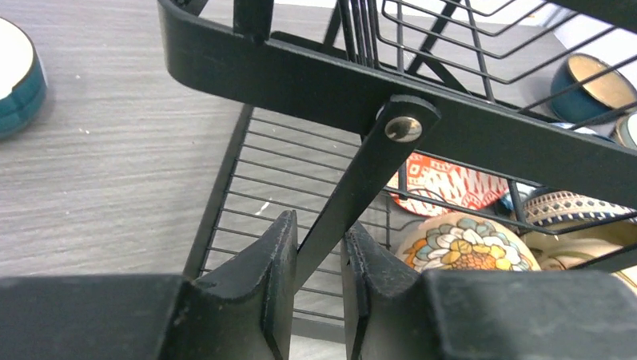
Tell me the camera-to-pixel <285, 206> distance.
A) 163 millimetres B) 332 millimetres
B
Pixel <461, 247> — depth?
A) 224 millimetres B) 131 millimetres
A
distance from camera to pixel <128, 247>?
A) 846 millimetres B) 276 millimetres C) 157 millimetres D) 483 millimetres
B
